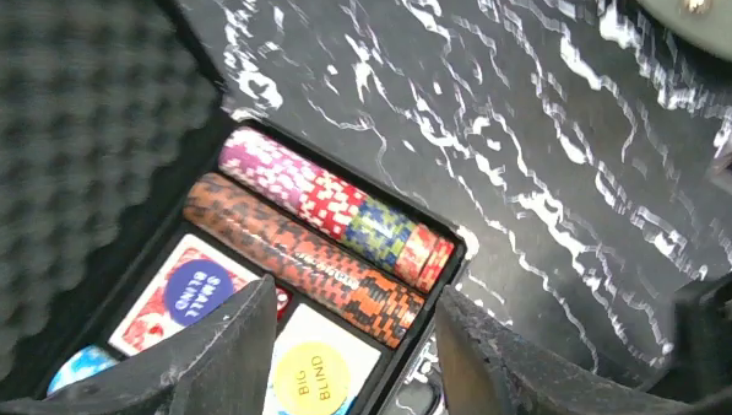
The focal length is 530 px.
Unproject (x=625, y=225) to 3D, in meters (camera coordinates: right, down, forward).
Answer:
(0.161, 0.011, 0.328)

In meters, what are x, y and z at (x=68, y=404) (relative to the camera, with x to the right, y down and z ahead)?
(-0.036, 0.024, 0.062)

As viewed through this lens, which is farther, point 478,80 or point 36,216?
point 478,80

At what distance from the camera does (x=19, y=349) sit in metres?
0.29

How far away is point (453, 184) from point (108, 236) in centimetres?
20.8

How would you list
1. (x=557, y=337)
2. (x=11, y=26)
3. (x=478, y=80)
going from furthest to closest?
(x=478, y=80)
(x=557, y=337)
(x=11, y=26)

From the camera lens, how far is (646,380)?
1.022 feet

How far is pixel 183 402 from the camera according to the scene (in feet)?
0.25

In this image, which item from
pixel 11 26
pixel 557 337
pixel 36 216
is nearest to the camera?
pixel 11 26

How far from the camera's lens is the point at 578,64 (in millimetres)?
348

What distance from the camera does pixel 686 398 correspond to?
9.23 inches

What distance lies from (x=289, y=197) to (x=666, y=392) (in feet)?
0.69

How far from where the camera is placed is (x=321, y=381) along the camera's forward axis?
0.920 feet

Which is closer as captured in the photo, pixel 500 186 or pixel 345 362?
pixel 345 362

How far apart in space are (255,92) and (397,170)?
106 millimetres

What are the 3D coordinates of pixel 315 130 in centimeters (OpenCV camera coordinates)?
(-3.2, -4.9, 34.4)

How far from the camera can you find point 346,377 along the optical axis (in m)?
0.28

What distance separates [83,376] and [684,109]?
1.302 ft

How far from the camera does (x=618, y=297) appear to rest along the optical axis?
321mm

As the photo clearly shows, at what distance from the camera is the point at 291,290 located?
11.80 inches

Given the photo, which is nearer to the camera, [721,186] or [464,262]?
[464,262]

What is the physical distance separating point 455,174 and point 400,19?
11.1 centimetres

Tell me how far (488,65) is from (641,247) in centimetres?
14.9
